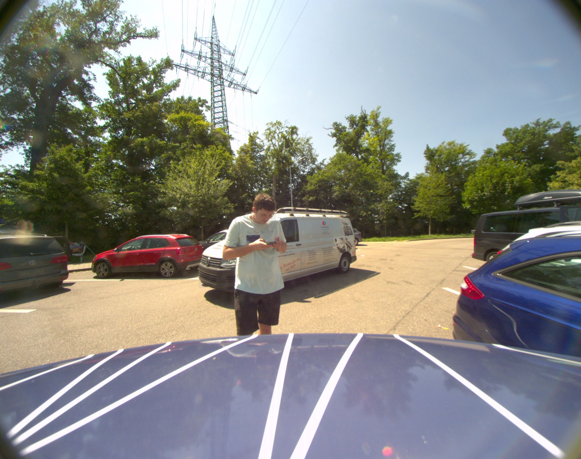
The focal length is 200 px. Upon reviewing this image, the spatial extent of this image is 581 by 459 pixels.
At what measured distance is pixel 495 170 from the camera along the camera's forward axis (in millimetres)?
24546

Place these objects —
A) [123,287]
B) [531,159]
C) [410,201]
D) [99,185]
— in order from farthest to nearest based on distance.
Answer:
[531,159] > [410,201] > [99,185] > [123,287]

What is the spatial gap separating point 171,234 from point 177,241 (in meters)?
15.4

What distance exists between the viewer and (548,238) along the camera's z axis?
333cm

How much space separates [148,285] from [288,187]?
2422 cm

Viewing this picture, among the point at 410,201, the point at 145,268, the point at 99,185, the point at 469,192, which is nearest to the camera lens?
the point at 145,268

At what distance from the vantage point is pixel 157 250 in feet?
22.7

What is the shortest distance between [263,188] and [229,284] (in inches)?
1138

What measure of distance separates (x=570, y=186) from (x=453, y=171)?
28.1 metres

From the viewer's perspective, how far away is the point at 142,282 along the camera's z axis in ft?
23.0

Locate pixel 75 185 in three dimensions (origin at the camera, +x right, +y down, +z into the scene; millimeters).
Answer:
(-12460, -2679, 11748)

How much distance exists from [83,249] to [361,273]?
45.8 feet

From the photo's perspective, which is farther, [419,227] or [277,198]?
[419,227]

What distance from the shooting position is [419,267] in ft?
26.3

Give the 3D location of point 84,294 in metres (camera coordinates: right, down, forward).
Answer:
(-5.82, 1.77, 5.73)

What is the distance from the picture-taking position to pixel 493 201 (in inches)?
961

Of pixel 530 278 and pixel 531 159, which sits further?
pixel 531 159

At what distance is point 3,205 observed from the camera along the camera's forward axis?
59.1 ft

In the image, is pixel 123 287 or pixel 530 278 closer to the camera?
pixel 530 278

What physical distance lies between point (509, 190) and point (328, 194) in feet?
68.4

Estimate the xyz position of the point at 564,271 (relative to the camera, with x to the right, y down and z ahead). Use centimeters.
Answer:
(172, 25, 129)

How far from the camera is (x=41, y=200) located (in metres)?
11.0

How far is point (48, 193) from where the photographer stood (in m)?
11.5
